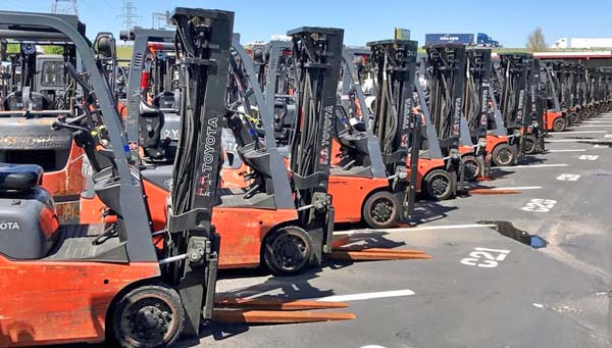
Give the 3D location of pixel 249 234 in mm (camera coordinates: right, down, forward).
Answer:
(-615, 654, 6918)

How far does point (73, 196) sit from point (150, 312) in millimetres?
4678

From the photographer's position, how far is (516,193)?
13.1 metres

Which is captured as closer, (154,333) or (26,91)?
(154,333)

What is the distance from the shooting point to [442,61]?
1192 cm

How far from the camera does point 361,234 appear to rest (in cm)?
930

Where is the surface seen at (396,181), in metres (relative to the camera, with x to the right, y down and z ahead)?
(1.33, 0.11, 9.39)

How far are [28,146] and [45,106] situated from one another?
6.07 metres

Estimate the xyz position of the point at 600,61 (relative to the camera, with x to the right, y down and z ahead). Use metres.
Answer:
(24.09, -9.18, 52.12)

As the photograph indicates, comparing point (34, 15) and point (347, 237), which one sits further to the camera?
point (347, 237)

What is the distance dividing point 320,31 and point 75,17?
9.17ft

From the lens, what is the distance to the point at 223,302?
6.05 m

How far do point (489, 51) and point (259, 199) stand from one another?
9073 millimetres

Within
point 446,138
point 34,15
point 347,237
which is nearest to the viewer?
point 34,15

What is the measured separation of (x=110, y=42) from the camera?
738 cm

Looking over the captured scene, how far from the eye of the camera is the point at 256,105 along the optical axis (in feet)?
24.5

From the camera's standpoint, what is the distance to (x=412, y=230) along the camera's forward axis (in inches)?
380

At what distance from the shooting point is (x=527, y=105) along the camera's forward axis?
1694 cm

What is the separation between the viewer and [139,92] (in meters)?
7.21

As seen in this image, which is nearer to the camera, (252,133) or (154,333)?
(154,333)

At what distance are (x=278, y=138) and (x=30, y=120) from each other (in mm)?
3686

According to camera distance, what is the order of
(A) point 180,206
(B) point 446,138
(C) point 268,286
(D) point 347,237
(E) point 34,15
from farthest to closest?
(B) point 446,138
(D) point 347,237
(C) point 268,286
(A) point 180,206
(E) point 34,15

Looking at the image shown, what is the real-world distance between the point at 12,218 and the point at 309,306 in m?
2.81
